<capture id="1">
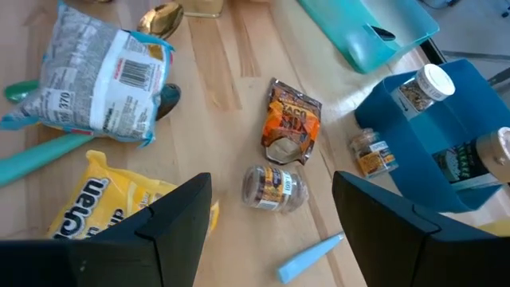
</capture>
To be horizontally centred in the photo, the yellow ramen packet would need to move right.
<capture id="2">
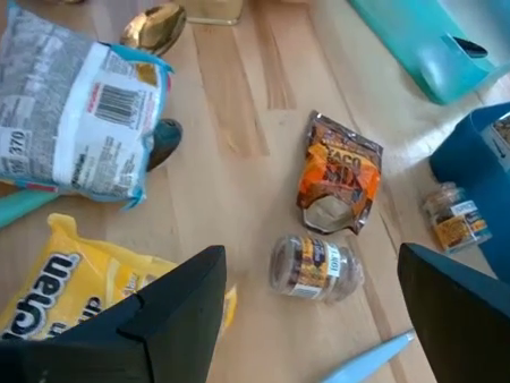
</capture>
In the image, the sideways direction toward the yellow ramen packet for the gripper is left.
